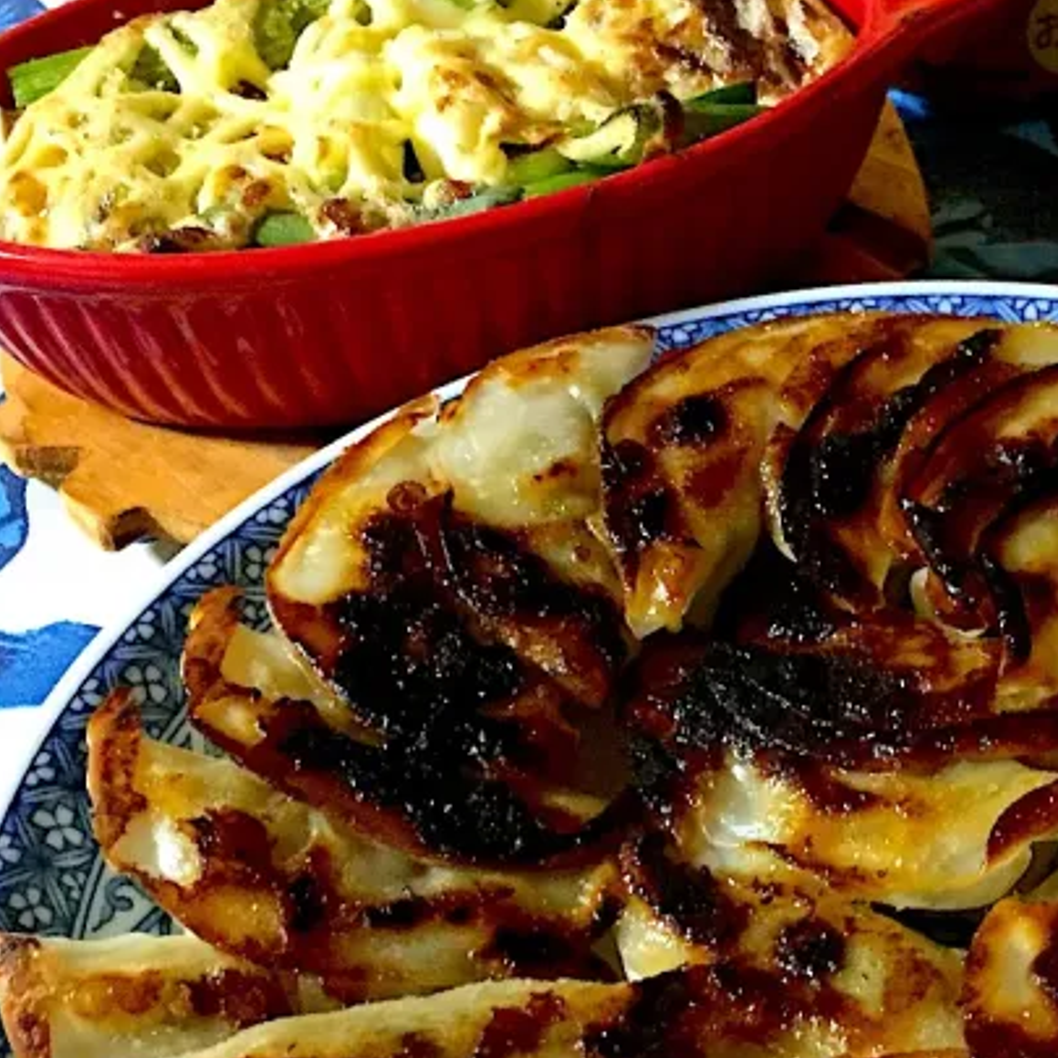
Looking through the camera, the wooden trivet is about 48.7 cm away.
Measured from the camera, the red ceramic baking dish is 45.3 cm away.
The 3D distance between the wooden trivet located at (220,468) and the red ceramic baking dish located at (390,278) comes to 5.5 cm.
